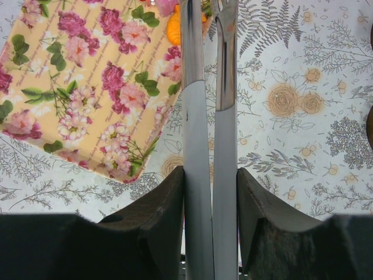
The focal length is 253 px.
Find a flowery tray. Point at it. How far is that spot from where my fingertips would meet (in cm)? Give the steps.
Where the fingertips would meet: at (211, 173), depth: about 14.9 cm
Flowery tray: at (80, 87), depth: about 32.0 cm
Ahead = object depth - fingertip depth = 32.0 - 14.9 = 17.1 cm
Right of the fingertips: about -16.9 cm
Down from the fingertips: about -8.9 cm
Distance = sqrt(ahead^2 + right^2 + down^2) = sqrt(17.1^2 + (-16.9)^2 + (-8.9)^2) = 25.6 cm
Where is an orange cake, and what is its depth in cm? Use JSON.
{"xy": [173, 32], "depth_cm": 31.2}
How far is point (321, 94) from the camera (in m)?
0.349
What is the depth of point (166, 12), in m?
0.325
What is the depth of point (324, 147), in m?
0.351
